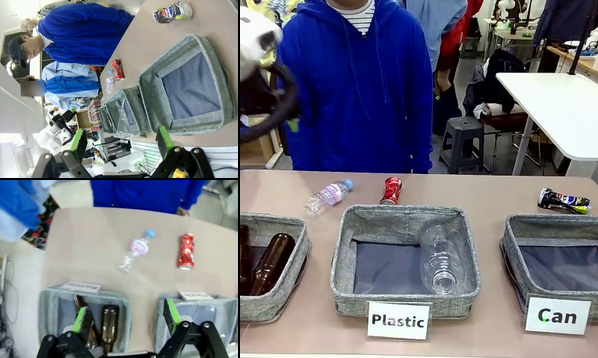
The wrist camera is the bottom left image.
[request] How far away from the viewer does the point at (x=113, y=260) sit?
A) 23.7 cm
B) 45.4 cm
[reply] B) 45.4 cm
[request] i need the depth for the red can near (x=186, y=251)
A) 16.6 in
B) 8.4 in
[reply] A) 16.6 in
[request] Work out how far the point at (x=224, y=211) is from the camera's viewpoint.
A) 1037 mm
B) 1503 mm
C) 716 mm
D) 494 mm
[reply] B) 1503 mm
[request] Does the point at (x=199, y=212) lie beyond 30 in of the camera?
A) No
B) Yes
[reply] B) Yes
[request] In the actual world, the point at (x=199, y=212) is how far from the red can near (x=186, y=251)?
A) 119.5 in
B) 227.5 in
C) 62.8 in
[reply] C) 62.8 in
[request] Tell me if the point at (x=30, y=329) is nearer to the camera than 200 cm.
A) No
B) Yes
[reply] B) Yes
